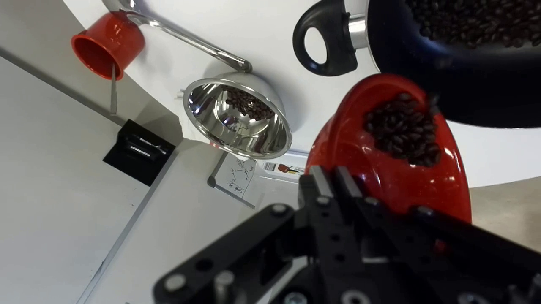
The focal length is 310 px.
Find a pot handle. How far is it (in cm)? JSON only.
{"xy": [326, 17], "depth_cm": 28.8}
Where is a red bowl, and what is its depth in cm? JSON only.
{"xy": [406, 185], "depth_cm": 22.1}
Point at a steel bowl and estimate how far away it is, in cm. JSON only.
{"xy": [254, 138], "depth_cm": 58.4}
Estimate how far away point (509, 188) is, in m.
1.643
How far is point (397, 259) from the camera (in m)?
0.091
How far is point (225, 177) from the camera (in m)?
1.386
